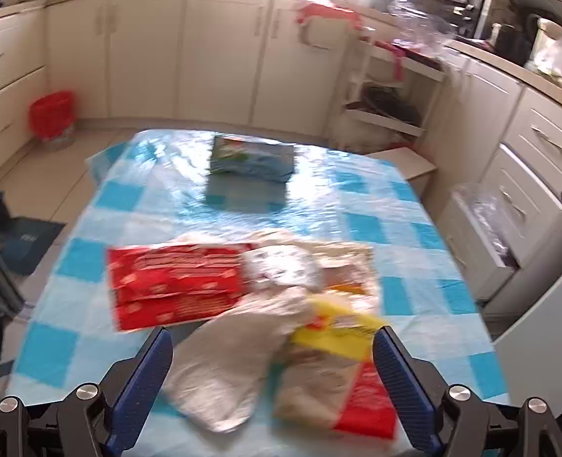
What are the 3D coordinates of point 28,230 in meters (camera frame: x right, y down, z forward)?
(-0.843, -0.012, 0.759)

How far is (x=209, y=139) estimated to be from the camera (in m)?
0.504

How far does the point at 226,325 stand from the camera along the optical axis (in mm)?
224

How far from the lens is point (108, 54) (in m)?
1.091

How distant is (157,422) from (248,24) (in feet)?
4.509

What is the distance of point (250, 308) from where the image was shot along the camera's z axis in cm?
23.4

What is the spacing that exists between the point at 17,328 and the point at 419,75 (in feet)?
5.503

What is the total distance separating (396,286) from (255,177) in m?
0.251

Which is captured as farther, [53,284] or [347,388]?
[53,284]

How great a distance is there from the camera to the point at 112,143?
4.156ft

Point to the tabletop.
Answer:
[371, 220]

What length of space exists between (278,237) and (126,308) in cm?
17.3

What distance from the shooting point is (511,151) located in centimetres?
70.9

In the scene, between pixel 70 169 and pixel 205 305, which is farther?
pixel 70 169

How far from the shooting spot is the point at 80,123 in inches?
51.17

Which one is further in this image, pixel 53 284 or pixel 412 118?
pixel 412 118

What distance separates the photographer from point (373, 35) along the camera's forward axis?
956 mm

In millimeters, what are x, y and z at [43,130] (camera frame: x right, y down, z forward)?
(-1106, -489, 1048)
